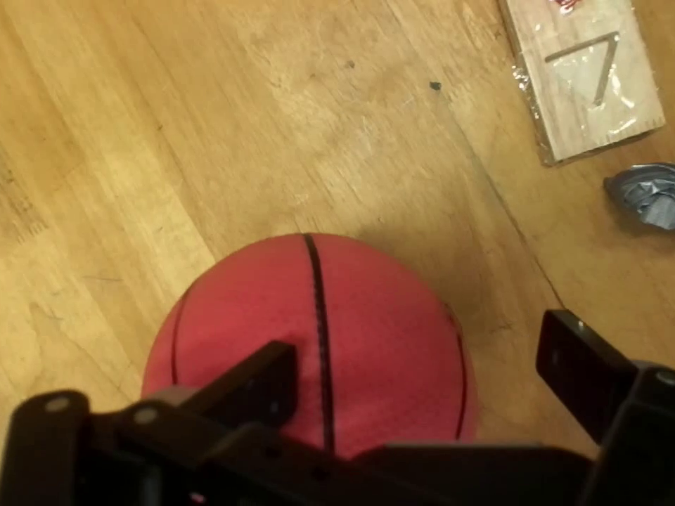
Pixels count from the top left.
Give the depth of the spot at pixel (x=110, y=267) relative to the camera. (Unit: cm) 29.8 cm
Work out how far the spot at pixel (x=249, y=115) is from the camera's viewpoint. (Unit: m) 0.287 m
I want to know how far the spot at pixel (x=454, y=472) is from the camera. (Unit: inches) 3.5 in
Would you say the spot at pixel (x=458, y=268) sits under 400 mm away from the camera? yes
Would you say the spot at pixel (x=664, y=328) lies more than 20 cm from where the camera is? yes
